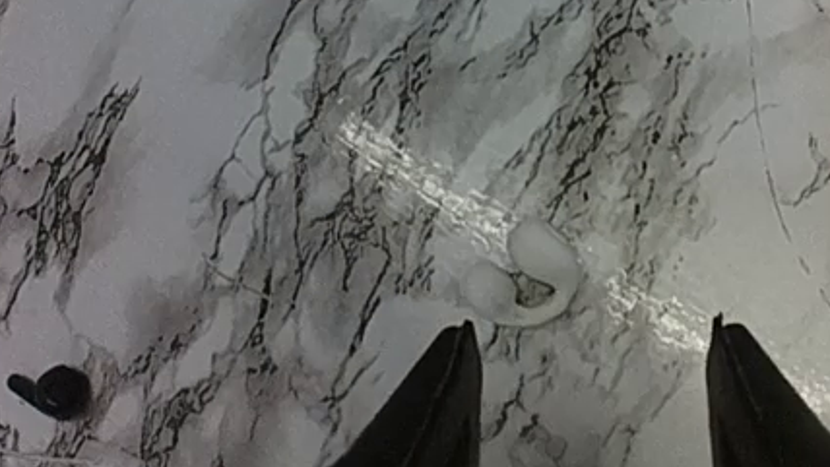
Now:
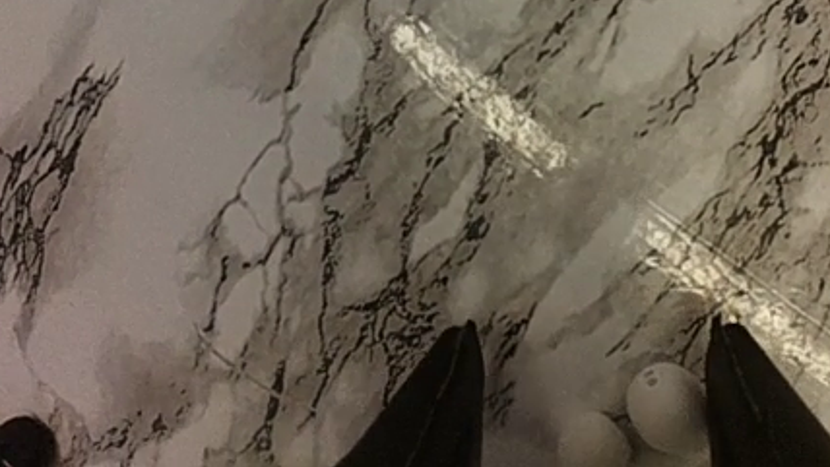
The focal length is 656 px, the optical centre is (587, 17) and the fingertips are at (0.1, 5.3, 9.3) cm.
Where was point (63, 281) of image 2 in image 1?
[96, 248]
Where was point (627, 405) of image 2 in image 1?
[516, 262]
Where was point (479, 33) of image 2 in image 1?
[391, 25]
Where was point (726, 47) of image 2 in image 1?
[555, 13]
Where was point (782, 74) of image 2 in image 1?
[596, 26]
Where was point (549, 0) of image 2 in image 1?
out of view
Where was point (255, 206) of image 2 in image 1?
[245, 160]
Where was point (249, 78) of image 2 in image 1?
[236, 75]
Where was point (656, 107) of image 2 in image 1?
[511, 57]
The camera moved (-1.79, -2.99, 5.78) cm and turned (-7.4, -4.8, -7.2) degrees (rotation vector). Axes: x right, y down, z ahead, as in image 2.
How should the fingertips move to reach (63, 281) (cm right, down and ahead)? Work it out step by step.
Same point in image 1: (96, 248)
Lens distortion: too large to triangulate
Estimated depth ≈ 10.6 cm
Right of the camera ≈ -11.8 cm
Down from the camera ≈ 5.9 cm
From the fingertips = (right, down, depth) - fingertips = (-11.8, 5.9, 10.6) - (0.1, 5.3, 9.3) = (-11.9, 0.6, 1.3) cm
Would the fingertips close on that exact spot? no
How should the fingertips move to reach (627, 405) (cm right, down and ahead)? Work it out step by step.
Same point in image 1: (516, 262)
Lens distortion: too large to triangulate
Estimated depth ≈ 10.2 cm
Right of the camera ≈ 0.7 cm
Down from the camera ≈ 6.9 cm
From the fingertips = (right, down, depth) - fingertips = (0.7, 6.9, 10.2) - (0.1, 5.3, 9.3) = (0.6, 1.6, 0.9) cm
Would the fingertips close on that exact spot? no
